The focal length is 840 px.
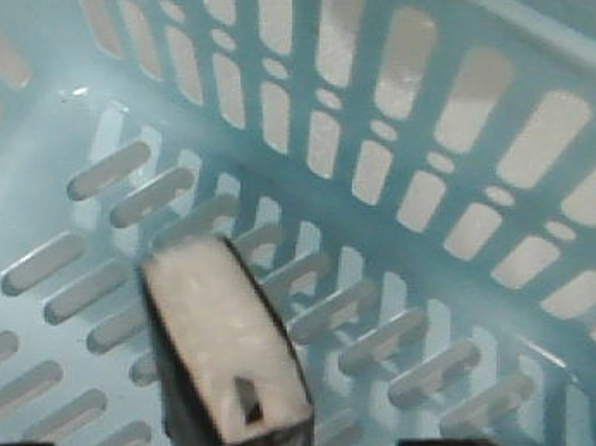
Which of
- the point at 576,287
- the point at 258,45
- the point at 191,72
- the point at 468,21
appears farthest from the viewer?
the point at 191,72

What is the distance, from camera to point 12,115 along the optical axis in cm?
33.6

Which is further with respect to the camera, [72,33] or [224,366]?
[72,33]

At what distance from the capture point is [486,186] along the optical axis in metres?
0.252

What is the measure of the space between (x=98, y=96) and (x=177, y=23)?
0.091m

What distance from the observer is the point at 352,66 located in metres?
0.235

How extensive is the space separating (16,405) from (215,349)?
0.198 metres

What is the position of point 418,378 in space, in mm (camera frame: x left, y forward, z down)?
(-45, 323, 59)

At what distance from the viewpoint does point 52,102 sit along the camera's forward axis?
1.141 ft

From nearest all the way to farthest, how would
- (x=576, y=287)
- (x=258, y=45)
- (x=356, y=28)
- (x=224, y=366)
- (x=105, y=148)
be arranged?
1. (x=224, y=366)
2. (x=356, y=28)
3. (x=258, y=45)
4. (x=576, y=287)
5. (x=105, y=148)

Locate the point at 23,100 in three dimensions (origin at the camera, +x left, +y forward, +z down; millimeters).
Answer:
(111, 337, -50)

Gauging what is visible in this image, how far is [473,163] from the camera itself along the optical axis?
0.245 meters

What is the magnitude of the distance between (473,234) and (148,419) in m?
0.140

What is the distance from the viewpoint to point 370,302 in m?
0.330

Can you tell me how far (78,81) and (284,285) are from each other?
0.121 metres

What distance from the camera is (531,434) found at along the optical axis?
0.318 metres

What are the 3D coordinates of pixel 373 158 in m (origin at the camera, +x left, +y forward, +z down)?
(-0.024, 0.280, -0.021)

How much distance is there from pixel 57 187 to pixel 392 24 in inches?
7.32

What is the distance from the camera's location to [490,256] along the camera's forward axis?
0.296 metres

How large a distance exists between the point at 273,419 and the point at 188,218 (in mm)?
195

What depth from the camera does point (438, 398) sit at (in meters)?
0.321

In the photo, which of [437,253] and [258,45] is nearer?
[258,45]

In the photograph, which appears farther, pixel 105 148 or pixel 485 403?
pixel 105 148
